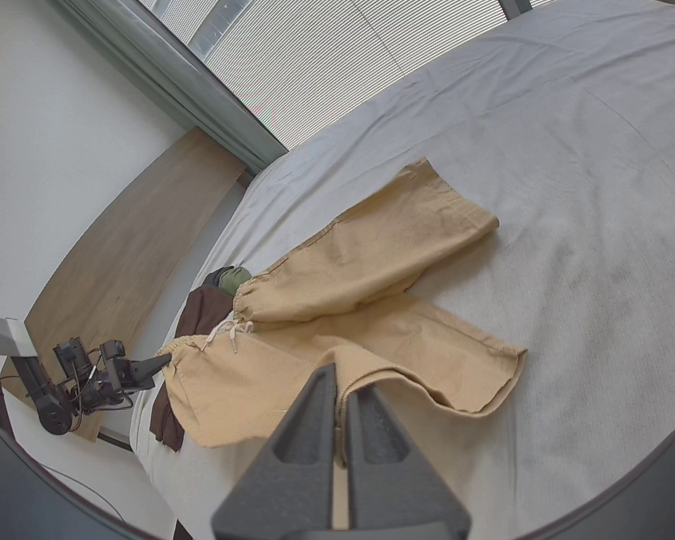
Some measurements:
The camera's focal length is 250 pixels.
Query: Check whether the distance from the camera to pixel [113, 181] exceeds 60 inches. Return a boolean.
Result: False
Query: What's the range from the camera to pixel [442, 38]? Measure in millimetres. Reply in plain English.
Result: Along the camera's viewing axis, pixel [442, 38] is 745 millimetres out.
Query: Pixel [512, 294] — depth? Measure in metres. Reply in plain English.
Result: Pixel [512, 294] appears at a camera distance of 0.213 metres.
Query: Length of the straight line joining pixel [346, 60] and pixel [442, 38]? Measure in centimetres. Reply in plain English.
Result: From pixel [346, 60] to pixel [442, 38] it is 45.2 centimetres.
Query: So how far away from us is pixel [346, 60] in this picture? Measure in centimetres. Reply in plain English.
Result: From where the picture was taken, pixel [346, 60] is about 90.1 centimetres away.
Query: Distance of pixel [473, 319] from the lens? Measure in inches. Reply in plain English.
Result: Seen from the camera, pixel [473, 319] lies at a depth of 9.1 inches.
